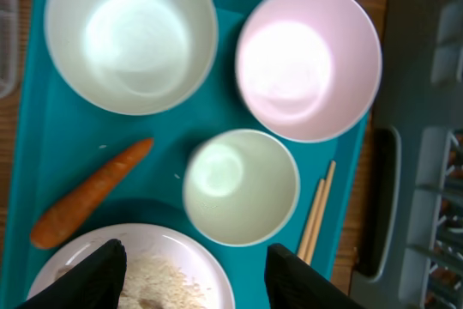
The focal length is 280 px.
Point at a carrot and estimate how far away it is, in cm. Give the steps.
Pixel: (64, 217)
Opposite edges: (35, 246), (141, 141)
Span in the image = sqrt((141 - 35)^2 + (246 - 141)^2) = 149 px
Physical span ≈ 12.0 cm
Distance from the camera = focal length * physical span / span in the image = 280 * 12.0 / 149 = 22.6 cm
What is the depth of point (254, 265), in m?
0.278
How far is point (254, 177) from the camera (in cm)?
24.4
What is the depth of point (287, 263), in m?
0.076
